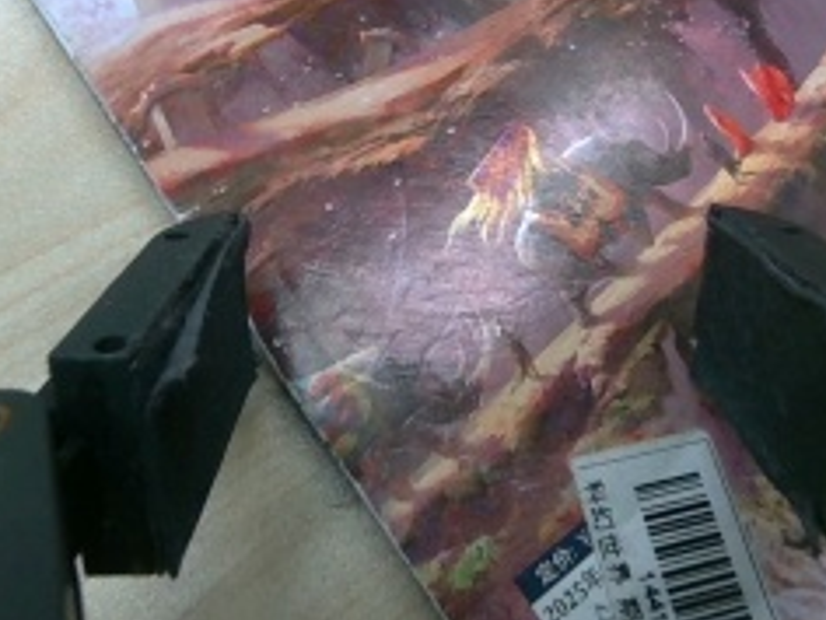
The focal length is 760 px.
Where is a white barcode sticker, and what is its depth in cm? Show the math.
Pixel: (680, 579)
Opposite edges: (600, 560), (736, 525)
Apparent size = sqrt((736 - 600)^2 + (560 - 525)^2) = 140 px
Physical size ≈ 1.8 cm
Depth = focal length * physical size / apparent size = 760 * 1.8 / 140 = 9.8 cm
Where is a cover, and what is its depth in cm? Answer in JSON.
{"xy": [470, 22], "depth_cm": 13.2}
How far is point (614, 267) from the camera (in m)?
0.11
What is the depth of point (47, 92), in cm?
12.7
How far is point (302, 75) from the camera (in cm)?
13.0
